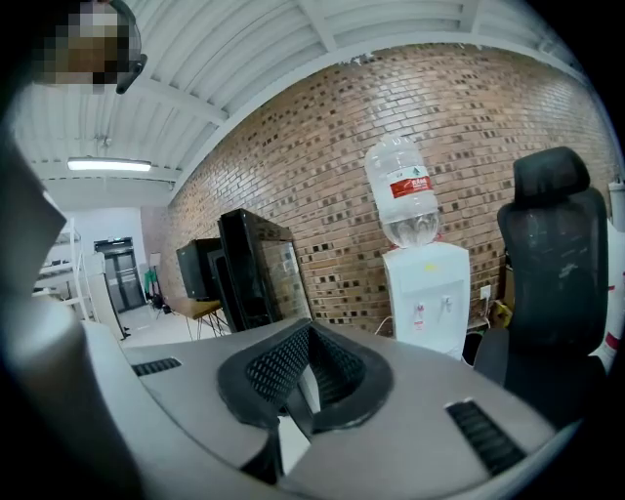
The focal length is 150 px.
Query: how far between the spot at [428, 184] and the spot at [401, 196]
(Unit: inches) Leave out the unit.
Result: 4.8
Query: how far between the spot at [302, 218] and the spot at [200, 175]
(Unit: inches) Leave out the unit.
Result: 69.2
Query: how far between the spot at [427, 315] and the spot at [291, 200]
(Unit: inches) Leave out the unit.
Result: 43.1
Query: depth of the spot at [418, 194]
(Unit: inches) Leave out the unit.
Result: 17.5
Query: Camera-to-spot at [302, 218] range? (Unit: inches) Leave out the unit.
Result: 43.8
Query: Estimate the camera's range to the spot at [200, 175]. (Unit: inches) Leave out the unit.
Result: 66.6
